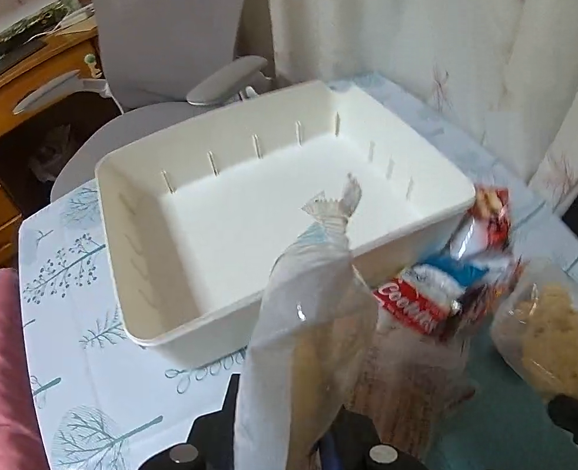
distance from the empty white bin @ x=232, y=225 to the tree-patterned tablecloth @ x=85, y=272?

~18cm

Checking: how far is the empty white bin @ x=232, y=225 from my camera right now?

~38cm

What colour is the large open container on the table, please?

Creamy white.

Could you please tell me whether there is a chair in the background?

Yes, there is a chair behind the table.

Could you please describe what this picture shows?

A gripper is at a clear plastic bag in front of an open, empty container on a table with a leafy-patterned cloth, with other packages to the right and a chair behind.

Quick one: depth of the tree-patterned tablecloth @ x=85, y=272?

~36cm

